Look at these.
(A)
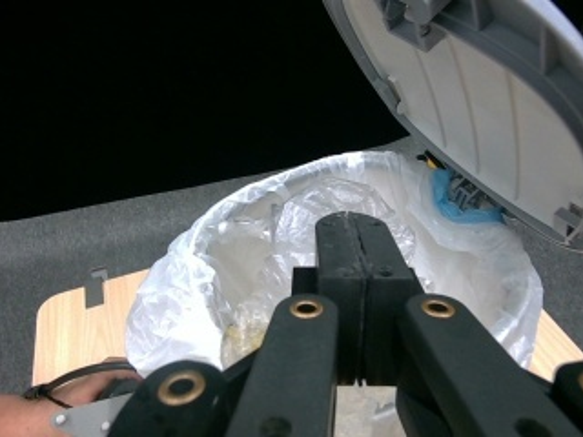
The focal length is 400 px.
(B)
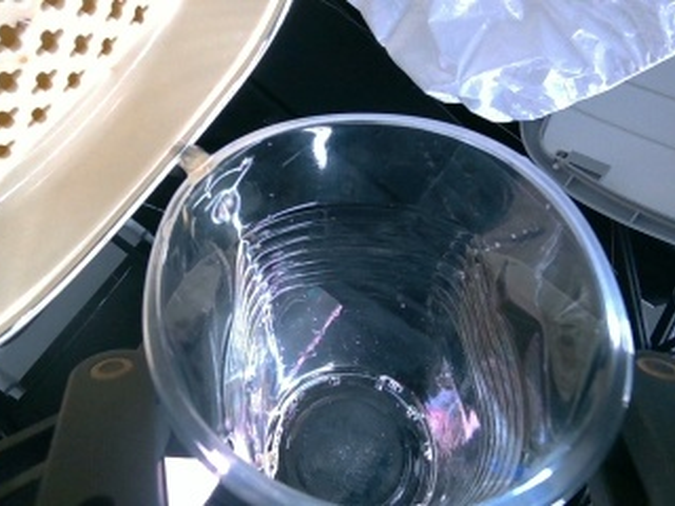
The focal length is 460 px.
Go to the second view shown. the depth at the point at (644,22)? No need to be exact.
17cm
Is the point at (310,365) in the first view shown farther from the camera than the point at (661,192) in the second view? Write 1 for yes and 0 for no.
0
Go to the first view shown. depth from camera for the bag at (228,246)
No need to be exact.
30cm
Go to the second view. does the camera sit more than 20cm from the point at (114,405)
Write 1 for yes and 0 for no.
0
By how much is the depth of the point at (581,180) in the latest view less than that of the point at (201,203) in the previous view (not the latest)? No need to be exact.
119cm
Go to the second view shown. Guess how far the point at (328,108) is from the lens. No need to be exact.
164cm
